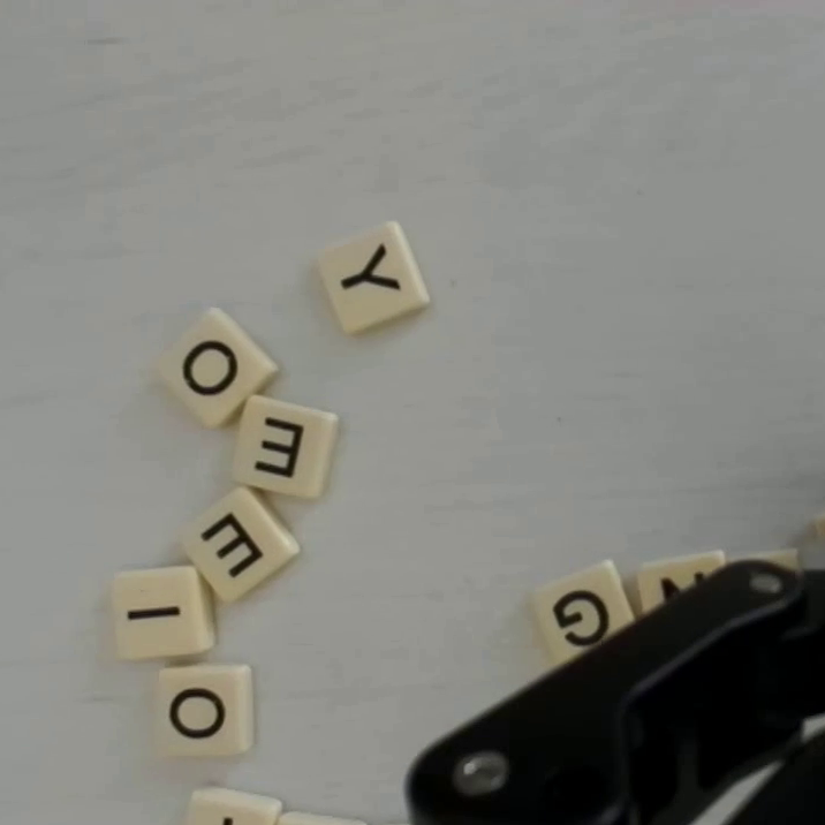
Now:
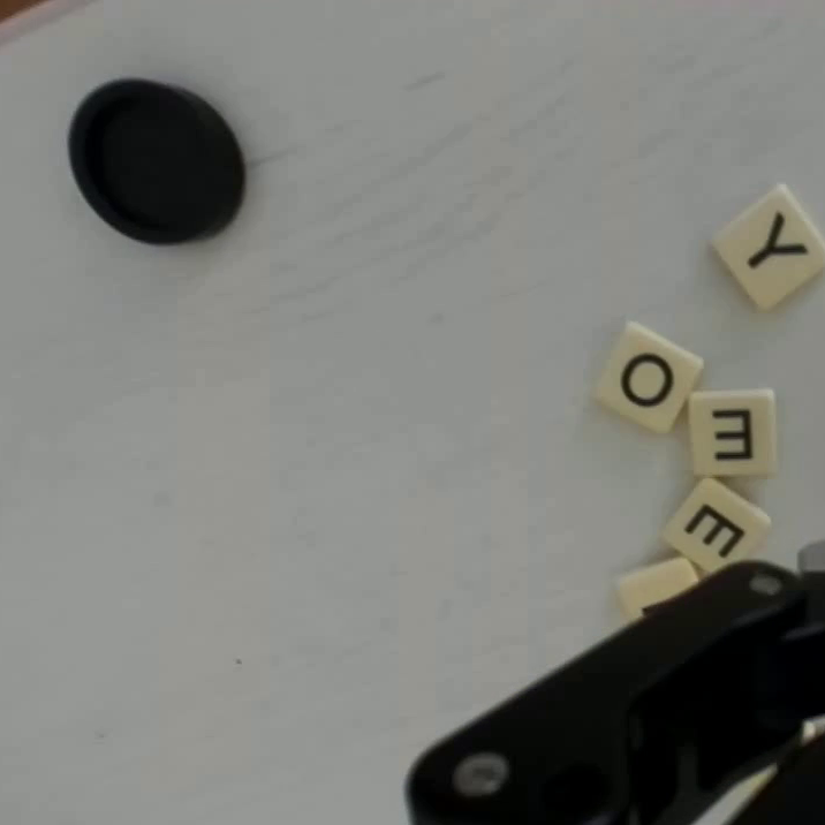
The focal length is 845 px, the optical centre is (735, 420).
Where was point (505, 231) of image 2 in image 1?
[126, 191]
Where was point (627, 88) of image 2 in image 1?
[281, 99]
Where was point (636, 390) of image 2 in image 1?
[197, 376]
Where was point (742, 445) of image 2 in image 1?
[286, 461]
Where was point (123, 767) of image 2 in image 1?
out of view
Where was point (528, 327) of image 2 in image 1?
[116, 287]
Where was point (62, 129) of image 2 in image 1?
out of view
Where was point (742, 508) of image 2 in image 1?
[267, 527]
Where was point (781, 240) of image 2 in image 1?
[378, 271]
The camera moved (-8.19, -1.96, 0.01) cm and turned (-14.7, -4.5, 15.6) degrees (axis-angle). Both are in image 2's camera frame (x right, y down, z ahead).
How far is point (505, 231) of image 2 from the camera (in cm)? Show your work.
Match in image 1: (126, 191)
Lens distortion: small
Corrected for the turn = (126, 191) rotated by (14.7, 4.5, -15.6) degrees = (110, 136)
Disparity in x = 110 - 505 = -395 px
Pixels from centre = 110 - 735 = -625 px
Depth = (focal length × move right - pixels from centre × move ahead) / disparity = (845 × (-8.19) - (-625) × 0.01) / (-395) = (-6920.55 - (-6.25)) / (-395) = -6914.3 / (-395) = 17.5 cm
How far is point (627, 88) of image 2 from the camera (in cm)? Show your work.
Match in image 1: (281, 99)
Lens distortion: small
Corrected for the turn = (281, 99) rotated by (14.7, 4.5, -15.6) degrees = (211, -12)
Disparity in x = 211 - 627 = -416 px
Pixels from centre = 211 - 735 = -524 px
Depth = (focal length × move right - pixels from centre × move ahead) / disparity = (845 × (-8.19) - (-524) × 0.01) / (-416) = (-6920.55 - (-5.24)) / (-416) = -6915.31 / (-416) = 16.6 cm
